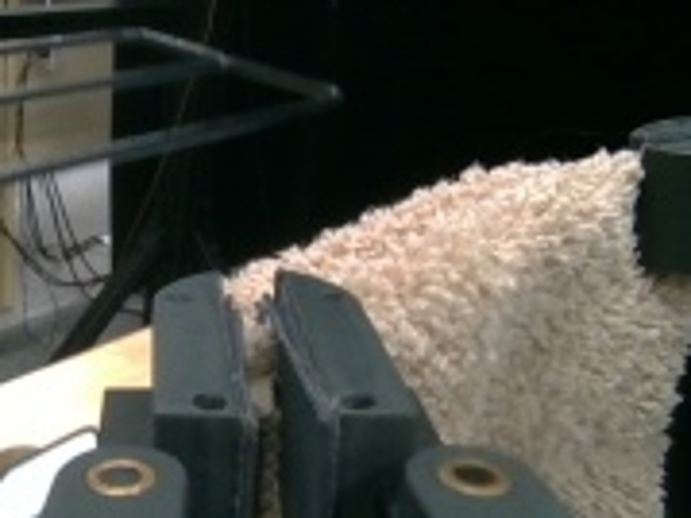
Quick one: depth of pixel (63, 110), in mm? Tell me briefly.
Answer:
In camera coordinates, pixel (63, 110) has a depth of 1647 mm.
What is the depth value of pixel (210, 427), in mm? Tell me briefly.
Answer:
In camera coordinates, pixel (210, 427) has a depth of 79 mm.
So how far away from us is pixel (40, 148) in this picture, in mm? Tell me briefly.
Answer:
Pixel (40, 148) appears at a camera distance of 1640 mm.
